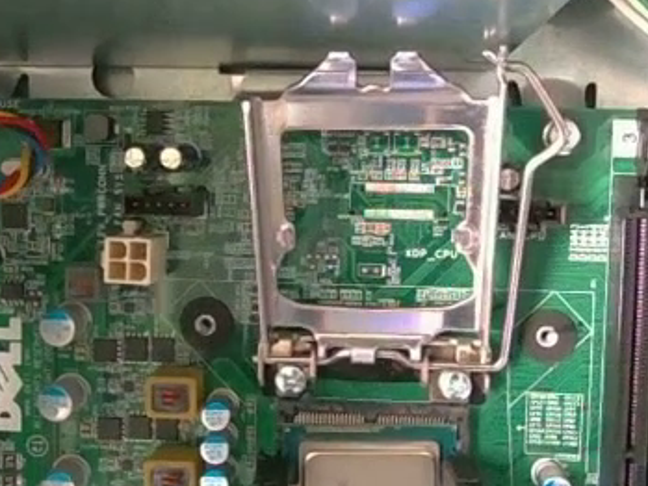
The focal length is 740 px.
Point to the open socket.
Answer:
(370,412)

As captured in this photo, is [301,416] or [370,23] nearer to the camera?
[370,23]

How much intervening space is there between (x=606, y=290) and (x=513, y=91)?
4.8 cm

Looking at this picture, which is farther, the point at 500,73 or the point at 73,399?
the point at 73,399

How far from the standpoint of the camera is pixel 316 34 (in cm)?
12.4

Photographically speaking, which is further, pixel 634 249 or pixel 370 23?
pixel 634 249

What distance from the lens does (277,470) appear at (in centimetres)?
14.6

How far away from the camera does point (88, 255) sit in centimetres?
16.4

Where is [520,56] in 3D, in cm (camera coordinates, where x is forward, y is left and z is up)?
(16.3, -4.4, 4.2)

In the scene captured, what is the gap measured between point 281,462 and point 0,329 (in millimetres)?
71

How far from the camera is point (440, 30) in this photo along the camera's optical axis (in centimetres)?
11.8

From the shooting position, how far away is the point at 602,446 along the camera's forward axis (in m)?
0.16

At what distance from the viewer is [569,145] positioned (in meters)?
0.15

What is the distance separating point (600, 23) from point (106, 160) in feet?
0.37

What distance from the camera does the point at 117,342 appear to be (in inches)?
6.50

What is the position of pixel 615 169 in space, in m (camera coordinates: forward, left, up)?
(0.154, -0.062, 0.016)

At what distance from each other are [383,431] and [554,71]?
88mm

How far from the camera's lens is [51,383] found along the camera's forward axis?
167 mm
